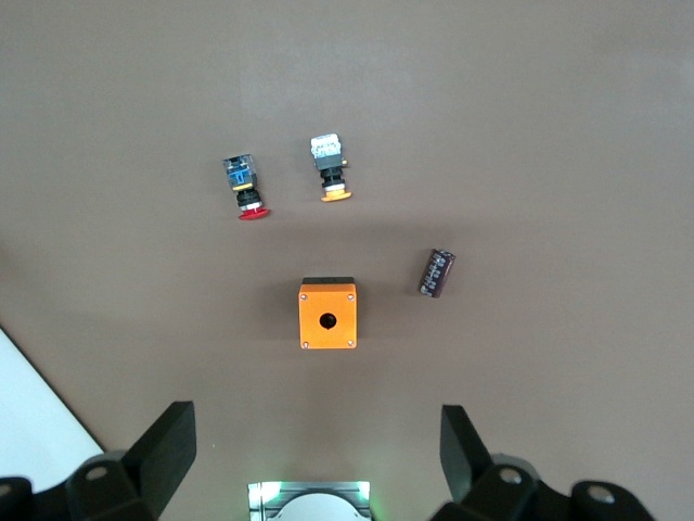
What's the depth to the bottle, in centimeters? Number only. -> no bottle visible
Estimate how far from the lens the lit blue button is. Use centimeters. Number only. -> lit blue button not visible
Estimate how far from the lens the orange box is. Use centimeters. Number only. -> 54.4
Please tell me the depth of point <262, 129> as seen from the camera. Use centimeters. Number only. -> 52.8
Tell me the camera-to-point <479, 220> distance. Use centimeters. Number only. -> 57.0
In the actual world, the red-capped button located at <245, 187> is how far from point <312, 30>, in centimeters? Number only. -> 20.3
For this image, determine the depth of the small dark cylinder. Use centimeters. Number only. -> 56.4
